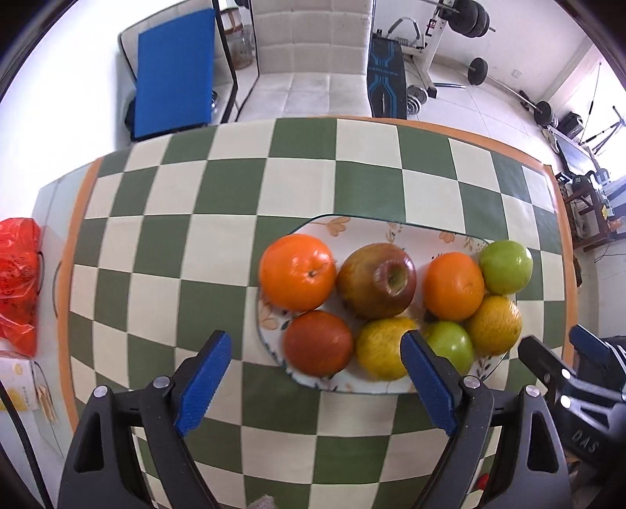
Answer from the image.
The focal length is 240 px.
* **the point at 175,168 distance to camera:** 26 centimeters
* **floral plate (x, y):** 336,229
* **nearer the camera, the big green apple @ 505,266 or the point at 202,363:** the point at 202,363
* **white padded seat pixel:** 308,70
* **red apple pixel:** 377,280
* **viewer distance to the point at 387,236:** 22 centimeters
